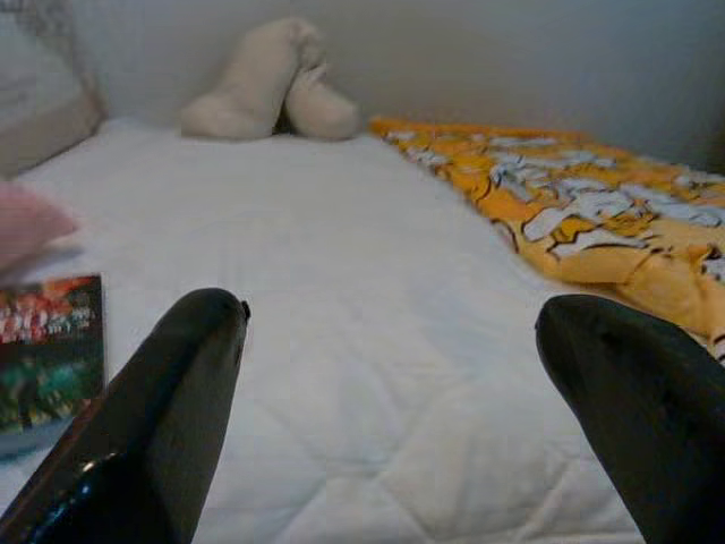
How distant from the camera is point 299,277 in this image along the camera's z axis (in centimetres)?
52.1

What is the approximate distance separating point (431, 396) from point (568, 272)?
0.29 meters

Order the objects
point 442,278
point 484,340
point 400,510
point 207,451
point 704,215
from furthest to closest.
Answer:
point 704,215 → point 442,278 → point 484,340 → point 400,510 → point 207,451

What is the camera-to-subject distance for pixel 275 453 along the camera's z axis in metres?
0.30

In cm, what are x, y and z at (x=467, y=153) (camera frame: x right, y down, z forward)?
(27.3, -29.1, 114.6)

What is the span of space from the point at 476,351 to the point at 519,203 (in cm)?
43.6

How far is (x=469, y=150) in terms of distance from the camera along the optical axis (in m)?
1.22

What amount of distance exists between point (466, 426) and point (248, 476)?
0.526ft

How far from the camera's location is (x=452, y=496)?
309 mm

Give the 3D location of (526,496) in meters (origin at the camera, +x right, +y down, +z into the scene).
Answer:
(0.118, 0.161, 0.320)

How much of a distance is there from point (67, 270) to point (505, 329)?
46.6cm

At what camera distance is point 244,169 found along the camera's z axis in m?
0.92

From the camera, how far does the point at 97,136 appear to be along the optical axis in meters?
1.12

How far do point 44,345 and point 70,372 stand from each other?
4.7cm

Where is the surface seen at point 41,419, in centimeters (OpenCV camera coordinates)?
(-21.2, 10.1, 30.5)

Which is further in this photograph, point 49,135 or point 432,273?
point 49,135

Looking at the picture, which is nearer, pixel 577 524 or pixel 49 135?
pixel 577 524

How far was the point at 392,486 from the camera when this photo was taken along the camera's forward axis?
1.000 feet

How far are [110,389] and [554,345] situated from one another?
0.08 metres

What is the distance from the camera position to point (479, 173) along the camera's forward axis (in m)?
0.91

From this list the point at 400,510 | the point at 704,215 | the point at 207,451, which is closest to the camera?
the point at 207,451

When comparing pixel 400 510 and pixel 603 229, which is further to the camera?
pixel 603 229

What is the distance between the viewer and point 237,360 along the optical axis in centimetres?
9.9
